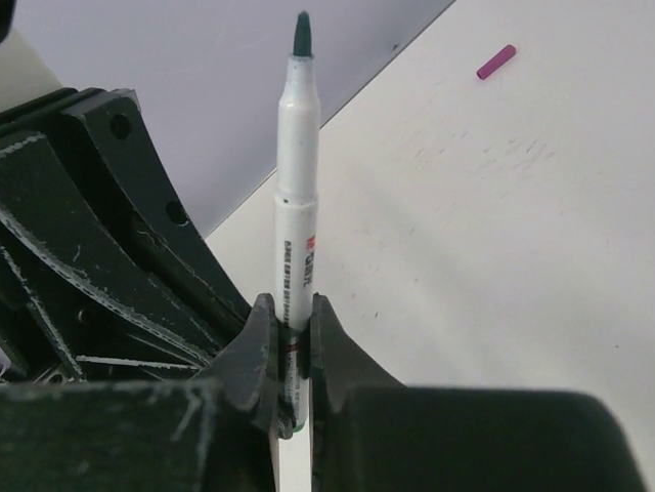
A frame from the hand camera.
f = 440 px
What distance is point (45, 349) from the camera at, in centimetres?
Approx. 15.3 cm.
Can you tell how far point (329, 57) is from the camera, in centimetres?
Approx. 64.4 cm.
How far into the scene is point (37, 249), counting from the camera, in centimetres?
Approx. 11.4 cm.
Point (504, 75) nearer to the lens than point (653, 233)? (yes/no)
No.
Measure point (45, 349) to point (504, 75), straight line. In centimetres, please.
Approx. 47.3 cm.
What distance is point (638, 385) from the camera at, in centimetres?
Approx. 27.8 cm.
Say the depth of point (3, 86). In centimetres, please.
Approx. 12.6 cm.
